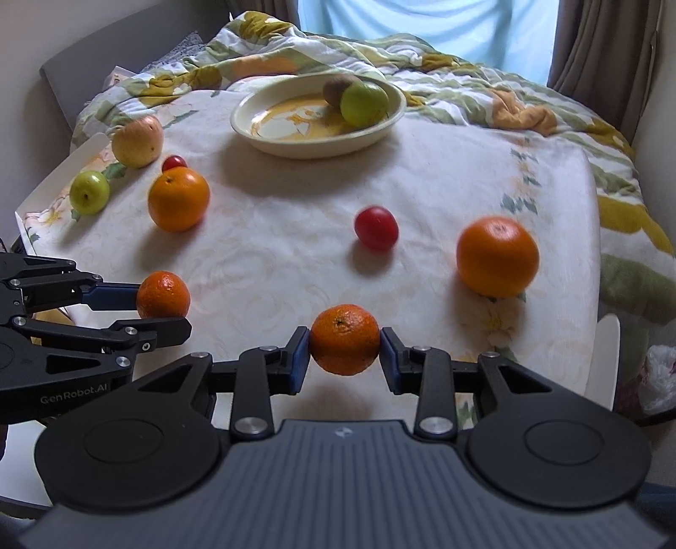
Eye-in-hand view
Question: which is smaller irl, the red fruit at pixel <376, 227> or the orange at pixel <496, 254>
(a) the red fruit
(b) the orange
Answer: a

Question: Would you say the bowl at pixel <287, 119> is closer to the viewer than the red fruit at pixel <376, 227>, or farther from the viewer?
(a) closer
(b) farther
Answer: b

Question: To bring the orange at pixel <496, 254> to the small green fruit at pixel <364, 101>, is the motion to the right or to the left in the image?
(a) left
(b) right
Answer: a

Question: Where is the bowl at pixel <287, 119> relative to the orange at pixel <496, 254> in the image, left or right?
(a) left
(b) right
Answer: a

Question: The orange at pixel <496, 254> is fixed in place; which horizontal direction should the red fruit at pixel <376, 227> be shifted to reach it?
(a) left
(b) right
Answer: b

Question: On screen, relative to the small green fruit at pixel <364, 101>, is the red fruit at pixel <376, 227> up or down?
(a) down
(b) up
Answer: a

Question: To reach where the orange at pixel <496, 254> sits, must the small green fruit at pixel <364, 101> move closer to the camera or farther from the camera?
(a) farther
(b) closer
Answer: b

